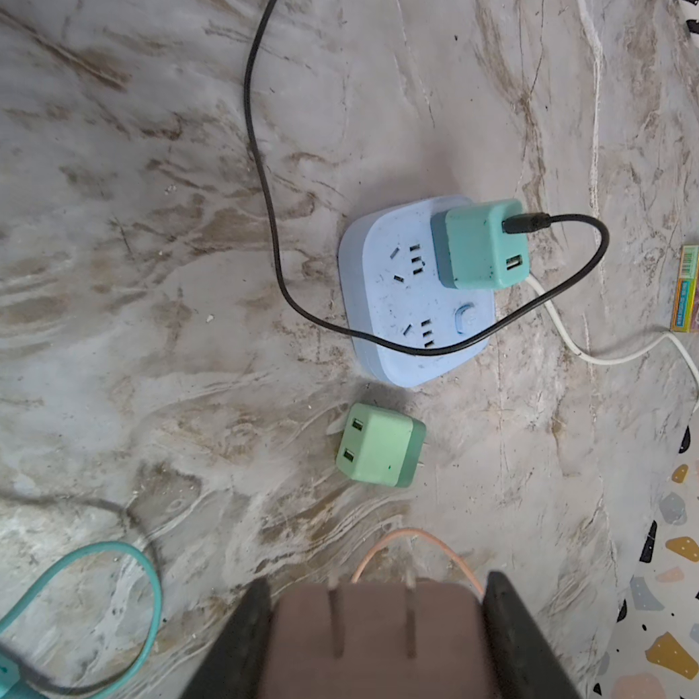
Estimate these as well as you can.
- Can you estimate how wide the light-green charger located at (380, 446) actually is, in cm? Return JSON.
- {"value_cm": 5.0}
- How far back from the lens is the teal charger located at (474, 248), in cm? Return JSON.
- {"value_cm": 23.4}
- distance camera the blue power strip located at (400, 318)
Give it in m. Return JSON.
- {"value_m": 0.256}
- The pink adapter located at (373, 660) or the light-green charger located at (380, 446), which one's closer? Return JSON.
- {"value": "pink adapter"}
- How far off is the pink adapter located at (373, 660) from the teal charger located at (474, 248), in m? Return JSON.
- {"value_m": 0.194}
